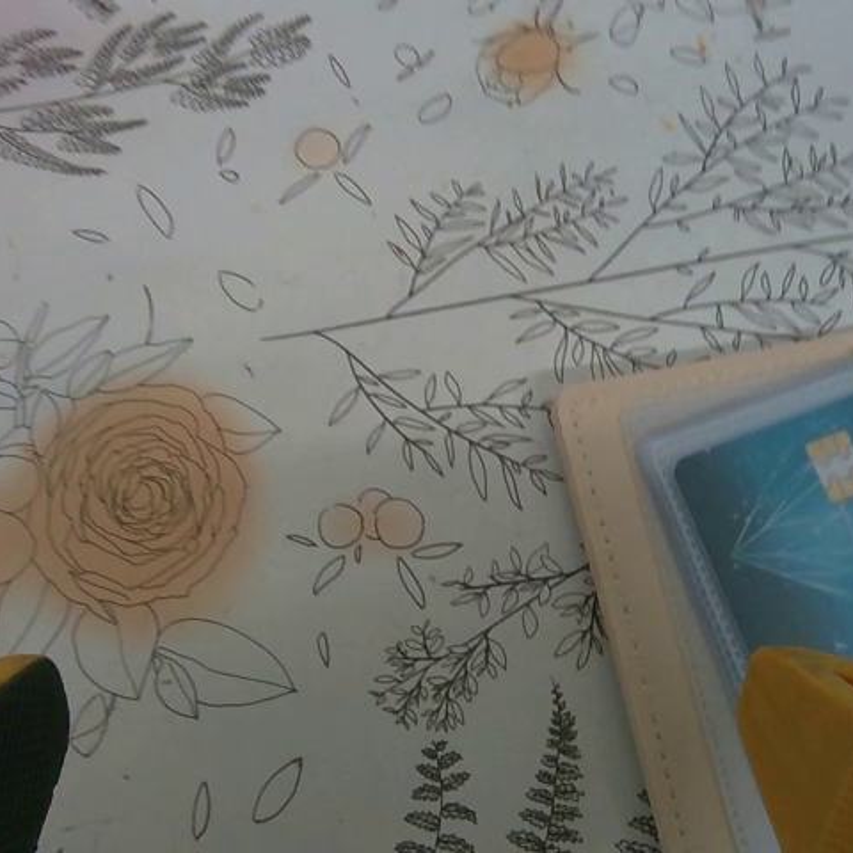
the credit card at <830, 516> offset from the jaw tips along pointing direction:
0.03 meters.
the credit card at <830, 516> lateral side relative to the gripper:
Right.
